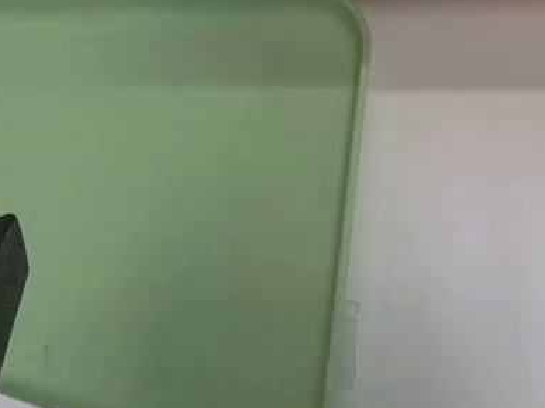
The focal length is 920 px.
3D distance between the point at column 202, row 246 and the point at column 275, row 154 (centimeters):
4.5
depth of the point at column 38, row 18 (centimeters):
40.3
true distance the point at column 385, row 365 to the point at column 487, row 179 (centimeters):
7.8
